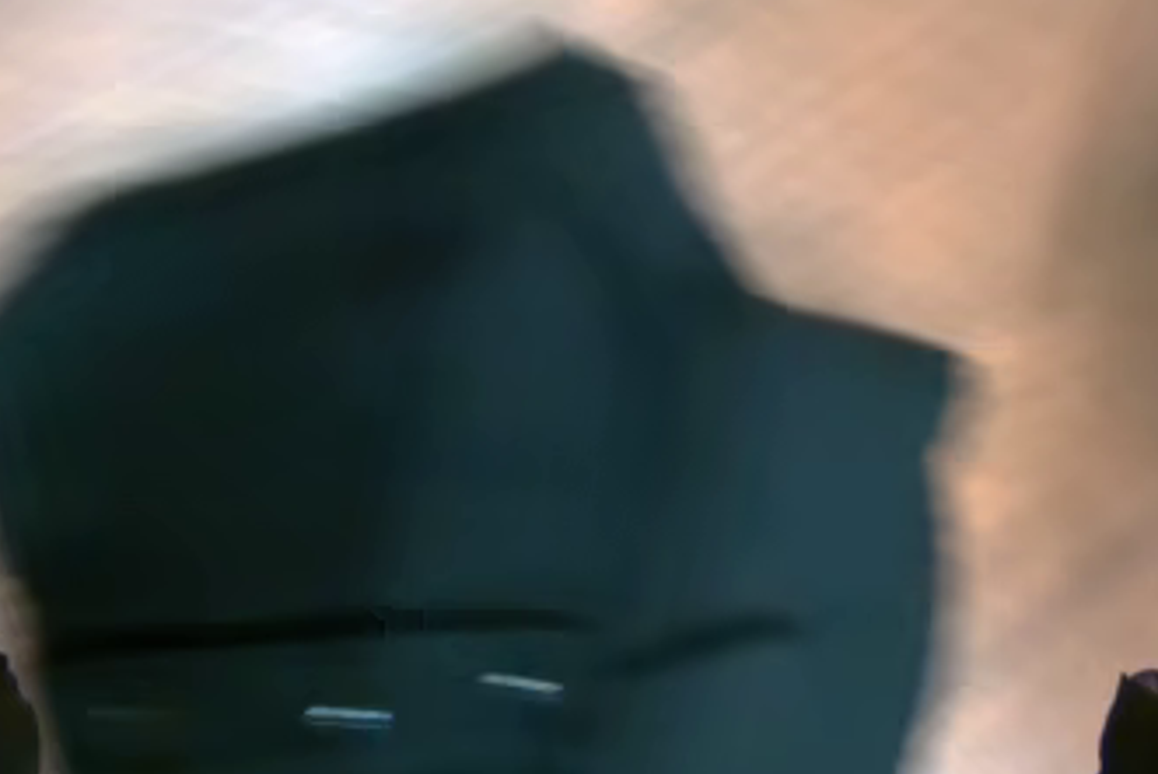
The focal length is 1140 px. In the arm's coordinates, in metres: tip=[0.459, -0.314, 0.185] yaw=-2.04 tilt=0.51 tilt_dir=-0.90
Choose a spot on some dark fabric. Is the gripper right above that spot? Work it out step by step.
Dark fabric: pixel (435, 467)
Going straight down, the gripper lands at: (389, 450)
Error right in the image ~ 0.011 m
Error up in the image ~ -0.004 m
Image right, in the arm's axes = (cos(yaw), sin(yaw)) = (cos(-2.04), sin(-2.04)) = (-0.452, -0.892)
Image up, in the arm's axes = (-sin(yaw), cos(yaw)) = (0.892, -0.452)
Move = error right * image right + error up * image up = 0.011 * (-0.452, -0.892) + (-0.004) * (0.892, -0.452) = (-0.009, -0.008) m
New position = tip + move = (0.459, -0.314) + (-0.009, -0.008) = (0.450, -0.322) m
Length of the move = sqrt((-0.009)**2 + (-0.008)**2) = 0.012 m
Lined up (within 0.02 m)? 0.012 < 0.02, so yes
